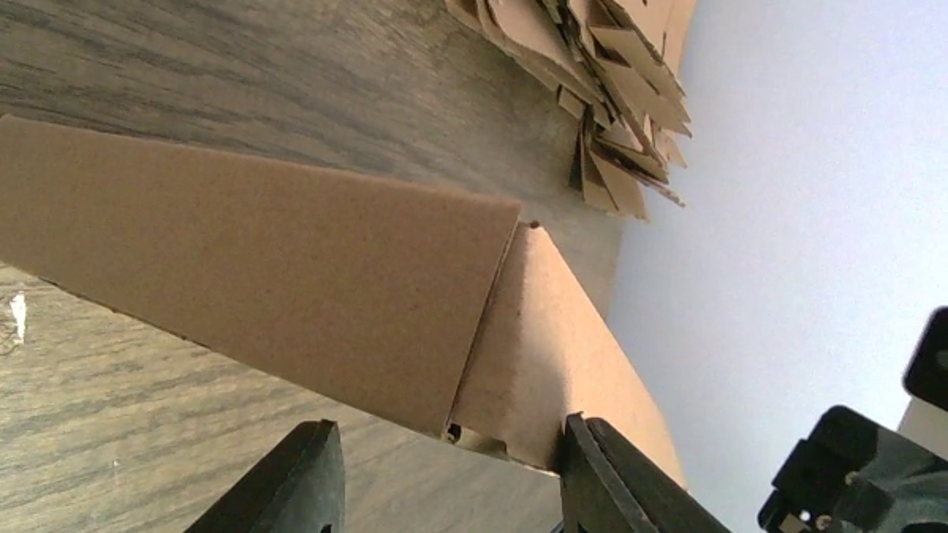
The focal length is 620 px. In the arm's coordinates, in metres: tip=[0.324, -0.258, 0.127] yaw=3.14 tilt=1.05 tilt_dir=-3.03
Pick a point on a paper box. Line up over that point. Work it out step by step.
Paper box: pixel (407, 302)
Where the gripper would land: (26, 293)
Offset right in the image: about -0.006 m, after correcting for the viewing angle (in raw pixels, the point is right of the landing spot)
Offset up in the image: about 0.028 m
Image right, in the arm's axes = (cos(yaw), sin(yaw)) = (cos(3.14), sin(3.14)) = (-1.000, 0.002)
Image up, in the arm's axes = (-sin(yaw), cos(yaw)) = (-0.002, -1.000)
Move = offset right * image right + offset up * image up = -0.006 * (-1.000, 0.002) + 0.028 * (-0.002, -1.000) = (0.006, -0.028) m
Target = tip + move = (0.324, -0.258) + (0.006, -0.028) = (0.330, -0.286) m
Distance to move = sqrt(0.006^2 + (-0.028)^2) = 0.029 m
Already lined up (within 0.02 m)? 0.029 >= 0.02, so no
